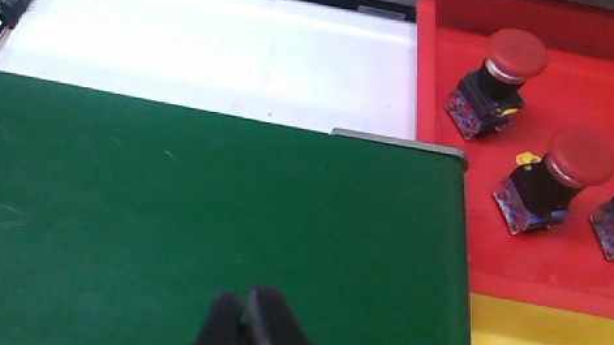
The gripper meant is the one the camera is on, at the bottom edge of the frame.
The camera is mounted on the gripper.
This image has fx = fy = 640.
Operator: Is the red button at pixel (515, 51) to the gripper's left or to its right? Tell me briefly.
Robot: Right, judging by the image.
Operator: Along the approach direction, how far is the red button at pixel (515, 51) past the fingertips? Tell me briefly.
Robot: Approx. 29.7 cm.
